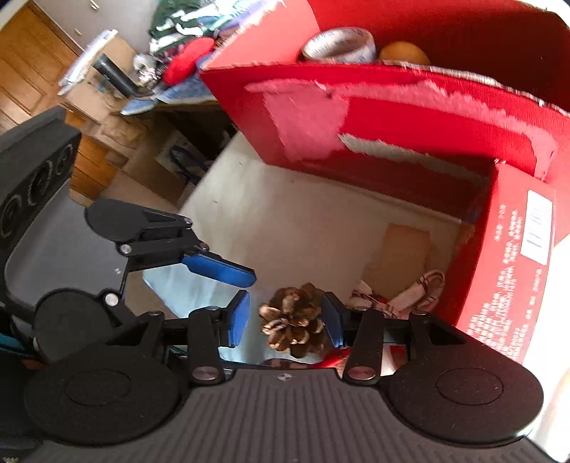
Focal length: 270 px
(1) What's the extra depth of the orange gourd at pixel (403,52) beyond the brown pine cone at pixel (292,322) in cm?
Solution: 5.1
